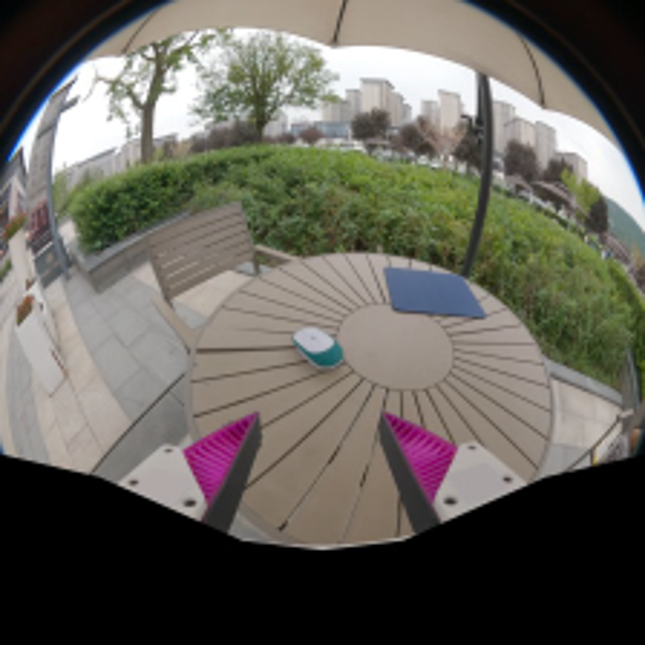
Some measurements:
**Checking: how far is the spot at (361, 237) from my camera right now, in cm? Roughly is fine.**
about 192 cm

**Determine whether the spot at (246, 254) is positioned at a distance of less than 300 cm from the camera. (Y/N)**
Y

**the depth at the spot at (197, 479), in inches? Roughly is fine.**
about 3 in

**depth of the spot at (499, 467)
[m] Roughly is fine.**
about 0.07 m

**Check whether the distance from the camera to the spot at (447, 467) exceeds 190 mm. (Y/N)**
N

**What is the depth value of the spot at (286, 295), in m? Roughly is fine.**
about 0.58 m

